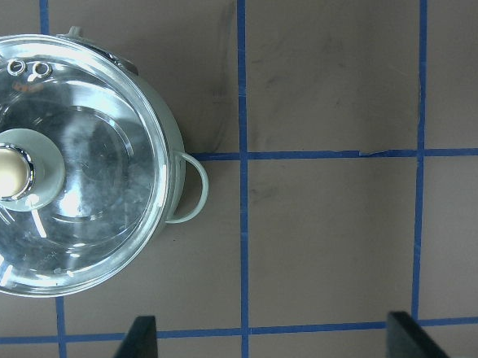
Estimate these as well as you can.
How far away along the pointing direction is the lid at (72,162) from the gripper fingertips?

Looks like 22.5 centimeters.

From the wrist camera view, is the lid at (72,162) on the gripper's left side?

yes

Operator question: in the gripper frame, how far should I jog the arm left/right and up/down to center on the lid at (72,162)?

It's 18.1 centimeters left and 5.8 centimeters up in the gripper's frame.

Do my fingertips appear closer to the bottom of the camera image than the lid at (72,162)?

Yes.

